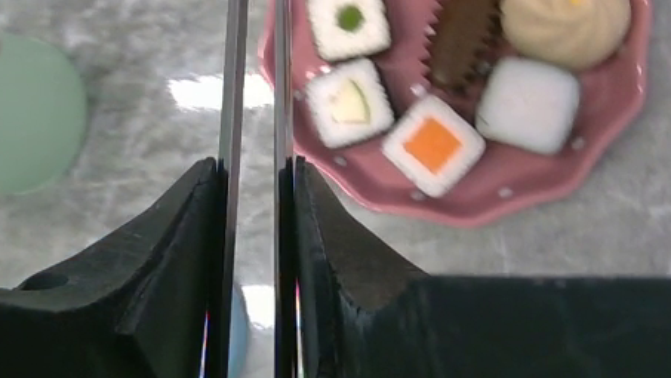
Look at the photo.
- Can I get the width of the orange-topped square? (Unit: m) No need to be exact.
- 0.02 m
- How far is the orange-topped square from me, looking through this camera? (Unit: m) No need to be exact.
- 0.29 m
